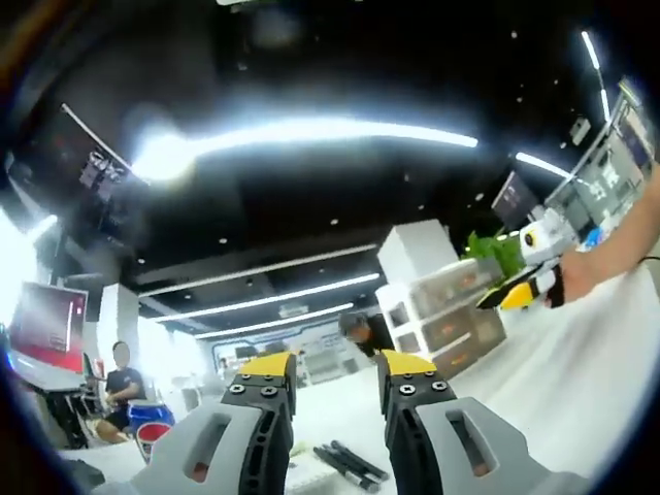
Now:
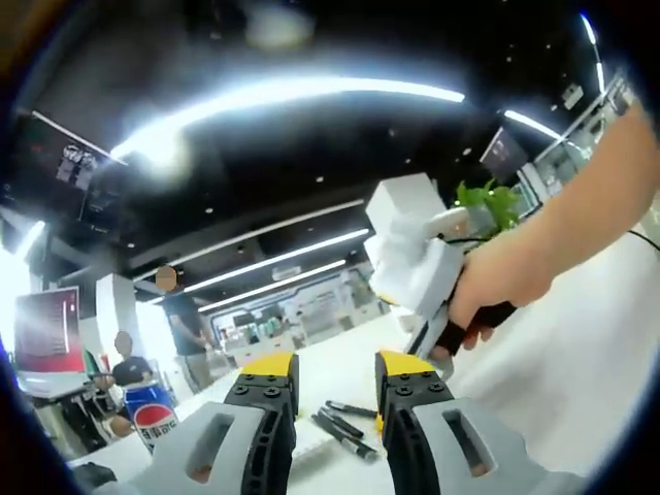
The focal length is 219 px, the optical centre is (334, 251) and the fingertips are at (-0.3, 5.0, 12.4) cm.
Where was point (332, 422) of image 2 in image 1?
[335, 458]
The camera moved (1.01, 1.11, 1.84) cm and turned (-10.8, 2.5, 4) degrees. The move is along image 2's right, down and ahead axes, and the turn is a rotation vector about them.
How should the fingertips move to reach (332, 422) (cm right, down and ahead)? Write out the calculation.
Same point in image 1: (335, 458)
Lens distortion: too large to triangulate
Depth by eye ≈ 19.6 cm
Right of the camera ≈ -0.2 cm
Down from the camera ≈ 19.7 cm
Offset = (right, down, depth) - fingertips = (-0.2, 19.7, 19.6) - (-0.3, 5.0, 12.4) = (0.1, 14.7, 7.2) cm
Would closing now pinch that exact spot? no
